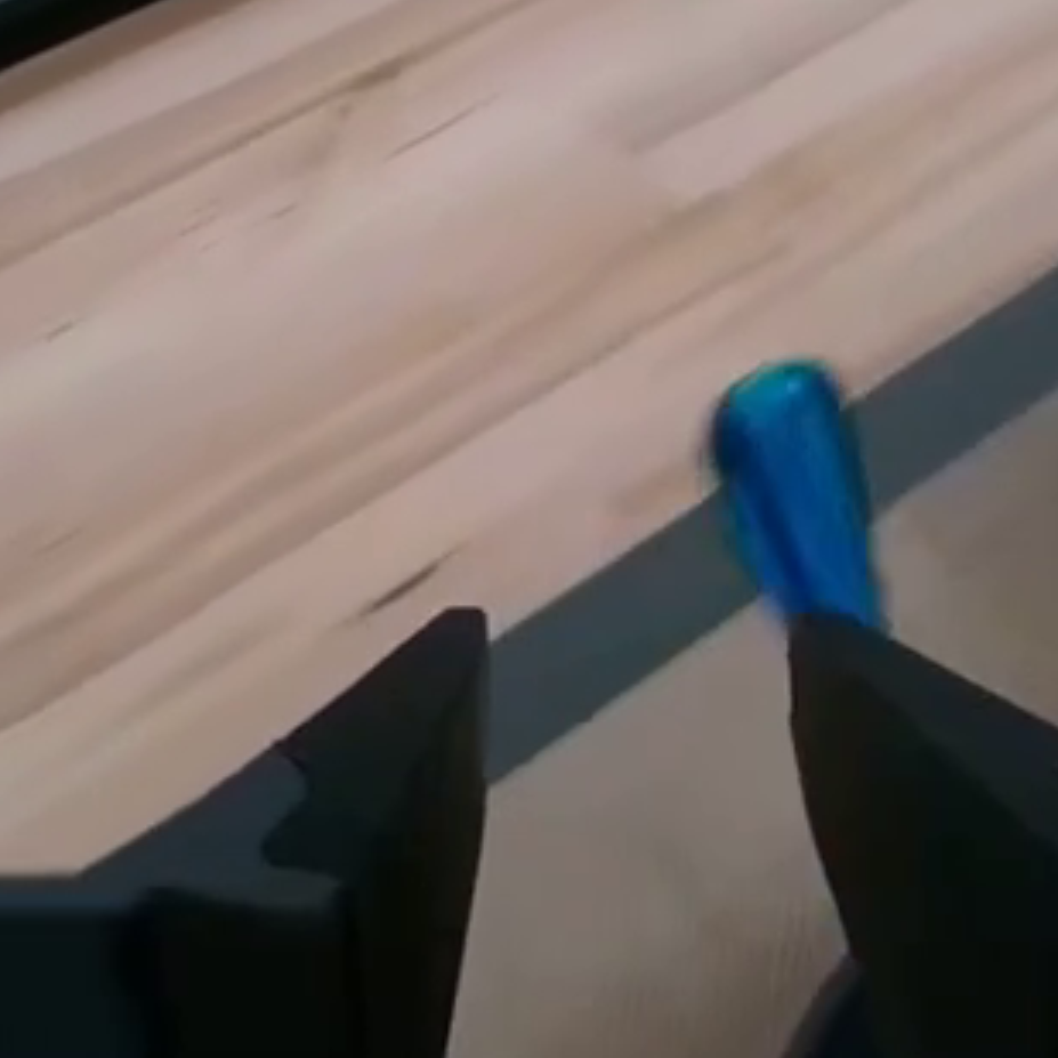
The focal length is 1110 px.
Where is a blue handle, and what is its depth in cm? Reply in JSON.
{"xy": [816, 563], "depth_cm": 13.2}
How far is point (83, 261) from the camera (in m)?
0.283
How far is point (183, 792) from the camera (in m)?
0.222
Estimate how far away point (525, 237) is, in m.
0.290
